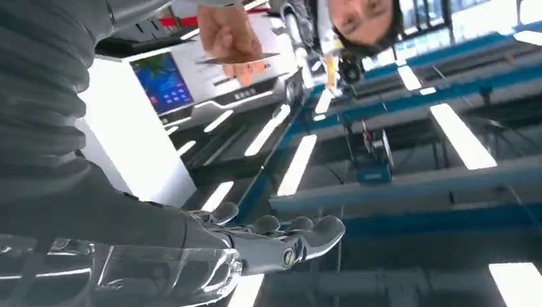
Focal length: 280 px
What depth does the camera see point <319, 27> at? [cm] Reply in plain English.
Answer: The distance between the lens and point <319, 27> is 165.3 centimetres.
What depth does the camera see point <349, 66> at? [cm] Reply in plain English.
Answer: The distance between the lens and point <349, 66> is 170.0 centimetres.
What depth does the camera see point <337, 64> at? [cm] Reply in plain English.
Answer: The distance between the lens and point <337, 64> is 171.6 centimetres.
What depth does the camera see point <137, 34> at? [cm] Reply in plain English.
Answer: The distance between the lens and point <137, 34> is 112.3 centimetres.
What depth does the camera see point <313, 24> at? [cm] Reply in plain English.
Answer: The distance between the lens and point <313, 24> is 167.1 centimetres.
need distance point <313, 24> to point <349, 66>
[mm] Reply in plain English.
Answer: From point <313, 24> to point <349, 66> it is 333 millimetres.
